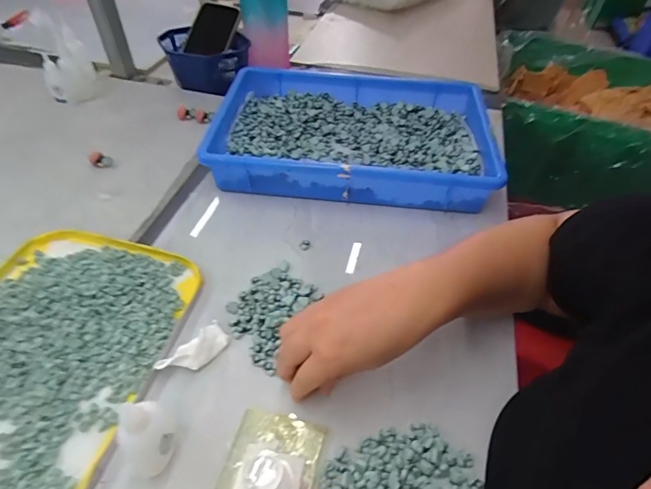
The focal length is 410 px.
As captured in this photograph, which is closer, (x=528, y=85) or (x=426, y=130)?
(x=426, y=130)

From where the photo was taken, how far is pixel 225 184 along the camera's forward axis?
20.62 inches

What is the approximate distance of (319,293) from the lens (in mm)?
423

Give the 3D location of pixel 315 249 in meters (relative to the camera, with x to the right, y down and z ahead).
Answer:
(-0.011, 0.005, 0.467)

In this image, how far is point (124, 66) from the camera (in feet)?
2.377

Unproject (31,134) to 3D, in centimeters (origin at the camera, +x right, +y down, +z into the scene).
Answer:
(-44.5, -16.6, 61.6)

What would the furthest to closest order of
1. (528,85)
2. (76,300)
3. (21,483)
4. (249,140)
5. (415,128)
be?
1. (528,85)
2. (415,128)
3. (249,140)
4. (76,300)
5. (21,483)

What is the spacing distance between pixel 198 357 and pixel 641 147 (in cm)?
89.4

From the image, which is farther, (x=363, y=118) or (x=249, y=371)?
(x=363, y=118)

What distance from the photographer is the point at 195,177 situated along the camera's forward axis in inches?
21.58

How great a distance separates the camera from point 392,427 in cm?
34.4

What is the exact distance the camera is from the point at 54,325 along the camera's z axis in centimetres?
37.5

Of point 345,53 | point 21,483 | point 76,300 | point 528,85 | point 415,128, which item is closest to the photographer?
point 21,483

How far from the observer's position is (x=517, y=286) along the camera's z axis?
0.352 meters

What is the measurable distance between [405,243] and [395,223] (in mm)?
29

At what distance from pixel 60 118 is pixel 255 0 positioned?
363 millimetres

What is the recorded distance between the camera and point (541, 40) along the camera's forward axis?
1103 mm

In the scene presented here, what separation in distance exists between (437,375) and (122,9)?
40.49 inches

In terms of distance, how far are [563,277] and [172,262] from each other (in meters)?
0.380

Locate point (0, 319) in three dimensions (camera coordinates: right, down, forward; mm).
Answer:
(-295, 69, 370)

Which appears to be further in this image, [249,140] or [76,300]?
[249,140]

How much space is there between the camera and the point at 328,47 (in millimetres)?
995

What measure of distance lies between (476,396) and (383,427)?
0.087 metres
